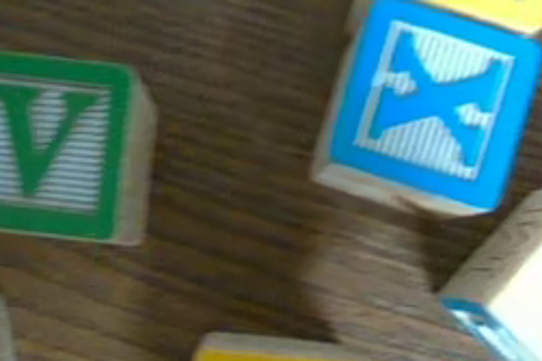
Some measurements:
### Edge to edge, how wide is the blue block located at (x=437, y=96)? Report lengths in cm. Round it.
about 3 centimeters

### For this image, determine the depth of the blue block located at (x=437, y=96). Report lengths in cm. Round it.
about 12 centimeters

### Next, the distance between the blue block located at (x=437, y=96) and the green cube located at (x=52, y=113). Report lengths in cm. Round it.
about 7 centimeters

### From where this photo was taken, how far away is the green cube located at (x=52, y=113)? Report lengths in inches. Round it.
about 5 inches

